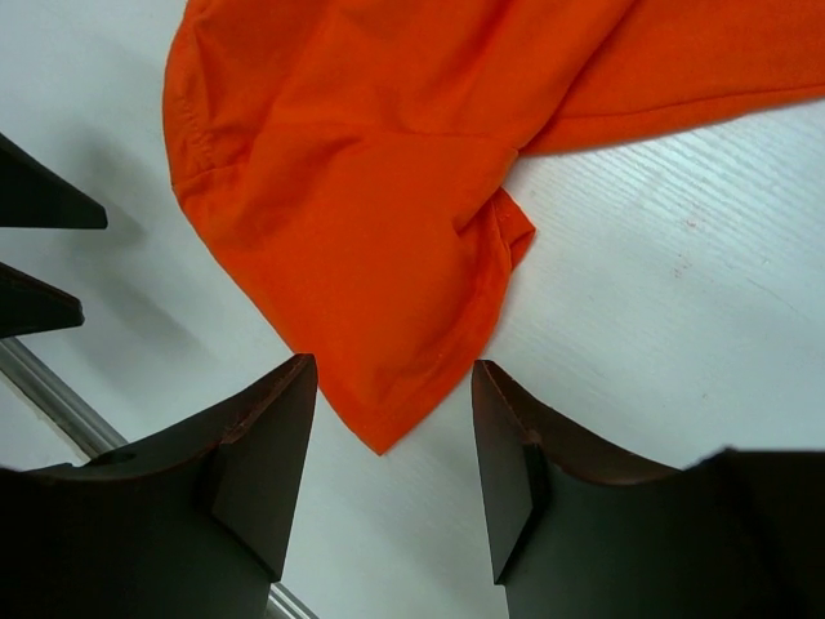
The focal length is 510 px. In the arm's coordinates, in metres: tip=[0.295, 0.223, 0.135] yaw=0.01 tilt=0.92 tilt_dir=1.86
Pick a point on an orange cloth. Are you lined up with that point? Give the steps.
Orange cloth: at (344, 134)
Where the gripper would land, going straight down: (475, 346)
Error right in the image ≈ -0.072 m
Error up in the image ≈ 0.112 m
Image right, in the arm's axes = (cos(yaw), sin(yaw)) = (cos(0.01), sin(0.01)) = (1.000, 0.010)
Image up, in the arm's axes = (-sin(yaw), cos(yaw)) = (-0.010, 1.000)
Move = error right · image right + error up · image up = -0.072 · (1.000, 0.010) + 0.112 · (-0.010, 1.000) = (-0.073, 0.111) m
Goal = tip + move = (0.295, 0.223) + (-0.073, 0.111) = (0.222, 0.334) m
Distance to move = √((-0.073)² + 0.111²) = 0.133 m
Lined up (within 0.02 m)? 0.133 ≥ 0.02, so no
